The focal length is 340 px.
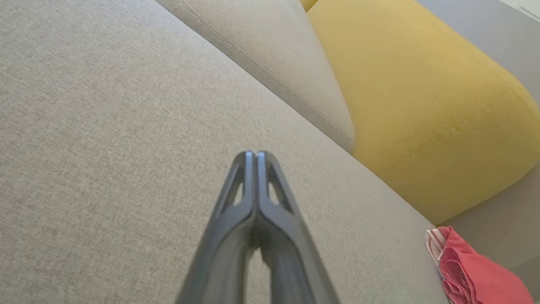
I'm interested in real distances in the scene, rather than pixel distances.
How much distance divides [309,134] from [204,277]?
41.6cm

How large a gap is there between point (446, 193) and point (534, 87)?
43.2cm

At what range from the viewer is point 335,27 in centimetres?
130.8

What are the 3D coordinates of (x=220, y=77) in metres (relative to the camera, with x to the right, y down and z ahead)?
(-0.056, -0.084, 0.377)

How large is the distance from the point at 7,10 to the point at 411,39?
0.963 meters

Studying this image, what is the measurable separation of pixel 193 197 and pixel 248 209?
0.530 ft

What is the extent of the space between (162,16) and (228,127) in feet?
0.581

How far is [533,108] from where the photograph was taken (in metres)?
0.739

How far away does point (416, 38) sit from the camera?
94.1 cm

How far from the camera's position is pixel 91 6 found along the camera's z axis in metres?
0.282

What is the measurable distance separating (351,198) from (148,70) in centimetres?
27.6

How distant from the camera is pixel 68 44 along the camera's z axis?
233 mm

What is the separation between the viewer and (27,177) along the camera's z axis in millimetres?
162

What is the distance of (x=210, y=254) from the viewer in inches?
2.69

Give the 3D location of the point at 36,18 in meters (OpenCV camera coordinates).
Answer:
(-0.167, -0.096, 0.226)

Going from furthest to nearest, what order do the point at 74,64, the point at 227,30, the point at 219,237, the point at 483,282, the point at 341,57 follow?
the point at 341,57
the point at 227,30
the point at 483,282
the point at 74,64
the point at 219,237

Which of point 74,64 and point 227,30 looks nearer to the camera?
point 74,64

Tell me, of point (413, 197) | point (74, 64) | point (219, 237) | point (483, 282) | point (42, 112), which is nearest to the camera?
point (219, 237)

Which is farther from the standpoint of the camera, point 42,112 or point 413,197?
point 413,197

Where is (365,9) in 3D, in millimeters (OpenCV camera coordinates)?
(349, -522, 1220)

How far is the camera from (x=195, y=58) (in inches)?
14.34

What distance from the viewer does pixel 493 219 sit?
86.0 centimetres

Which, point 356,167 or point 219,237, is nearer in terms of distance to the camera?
point 219,237
